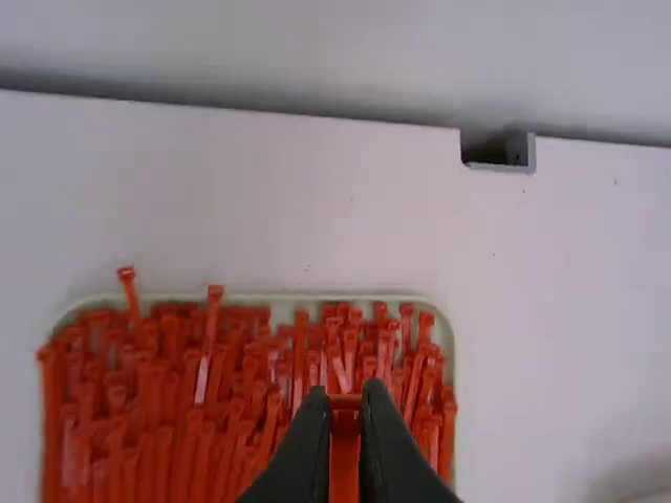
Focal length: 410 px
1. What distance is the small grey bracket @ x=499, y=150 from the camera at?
~36 centimeters
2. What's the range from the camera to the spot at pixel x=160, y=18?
~22 centimeters
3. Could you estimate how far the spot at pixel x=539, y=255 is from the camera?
~33 centimeters
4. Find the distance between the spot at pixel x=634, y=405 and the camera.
~34 centimeters
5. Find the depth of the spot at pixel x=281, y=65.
~27 centimeters
